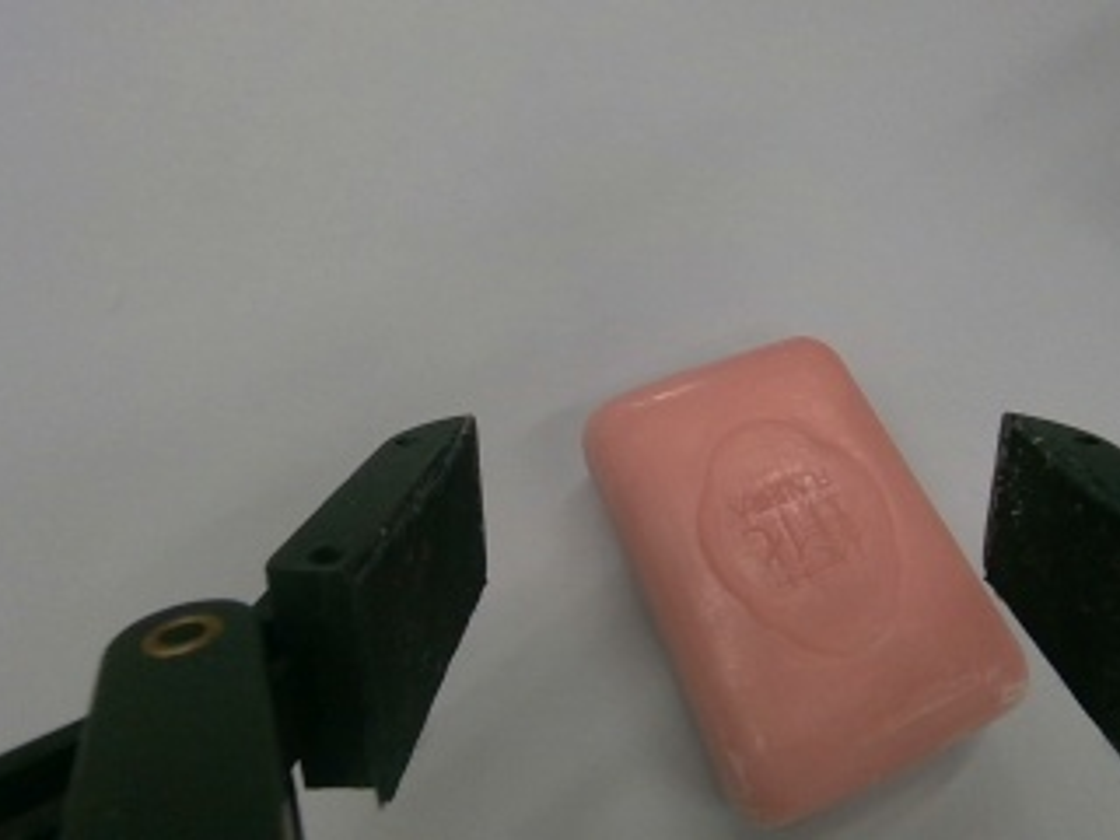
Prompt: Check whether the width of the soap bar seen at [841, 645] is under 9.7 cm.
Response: yes

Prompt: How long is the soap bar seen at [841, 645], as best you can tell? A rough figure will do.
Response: approximately 7 cm

